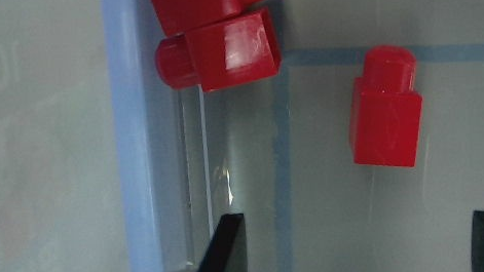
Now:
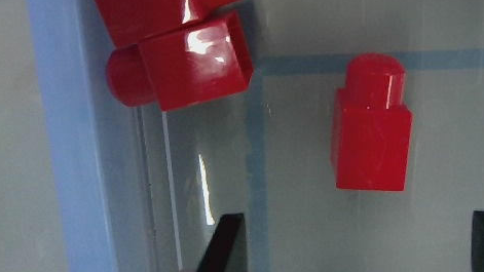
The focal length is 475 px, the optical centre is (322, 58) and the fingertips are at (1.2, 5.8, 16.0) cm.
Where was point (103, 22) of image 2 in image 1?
[155, 14]
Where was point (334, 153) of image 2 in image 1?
[352, 133]
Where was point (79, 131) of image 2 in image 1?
[134, 109]
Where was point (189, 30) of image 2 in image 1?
[228, 22]
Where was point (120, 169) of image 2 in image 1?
[164, 145]
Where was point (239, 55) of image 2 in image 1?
[271, 45]
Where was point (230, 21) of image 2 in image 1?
[263, 14]
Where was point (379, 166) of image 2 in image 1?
[392, 145]
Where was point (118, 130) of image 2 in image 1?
[163, 110]
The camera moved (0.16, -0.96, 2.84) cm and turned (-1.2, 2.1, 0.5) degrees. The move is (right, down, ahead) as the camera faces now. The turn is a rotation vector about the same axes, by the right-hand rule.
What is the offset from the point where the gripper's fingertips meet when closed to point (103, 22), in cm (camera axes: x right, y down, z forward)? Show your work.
Match in image 1: (155, 14)
Lens distortion: small
With the camera's turn undone = (155, 14) rotated by (1.2, -2.1, -0.5) degrees = (134, 5)
Parallax in x = 134 - 103 = 31 px
Pixels from centre = 134 - 322 = -188 px
Depth = (focal length · move right - pixels from centre · move ahead) / parallax = (475 · 0.16 - (-188) · 2.84) / 31 = (76 - (-533.92)) / 31 = 609.92 / 31 = 19.7 cm
Right of the camera = (x - centre x) · depth / focal length = (103 - 322) · 19.7 / 475 = -9.1 cm
Down from the camera = (y - centre y) · depth / focal length = (22 - 58) · 19.7 / 475 = -1.5 cm
Offset = (right, down, depth) - fingertips = (-9.1, -1.5, 19.7) - (1.2, 5.8, 16.0) = (-10.3, -7.3, 3.7) cm
Would closing now pinch that exact spot? no
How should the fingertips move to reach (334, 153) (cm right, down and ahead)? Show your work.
Match in image 1: (352, 133)
Lens distortion: small
With the camera's turn undone = (352, 133) rotated by (1.2, -2.1, -0.5) degrees = (335, 123)
Parallax in y = 123 - 153 = -30 px
Pixels from centre = 123 - 58 = 65 px
Depth = (focal length · move down - pixels from centre · move ahead) / parallax = (475 · (-0.96) - 65 · 2.84) / (-30) = (-456 - 184.6) / (-30) = -640.6 / (-30) = 21.4 cm
Right of the camera = (x - centre x) · depth / focal length = (334 - 322) · 21.4 / 475 = 0.5 cm
Down from the camera = (y - centre y) · depth / focal length = (153 - 58) · 21.4 / 475 = 4.3 cm
Offset = (right, down, depth) - fingertips = (0.5, 4.3, 21.4) - (1.2, 5.8, 16.0) = (-0.7, -1.5, 5.4) cm
Would closing now pinch that exact spot? no
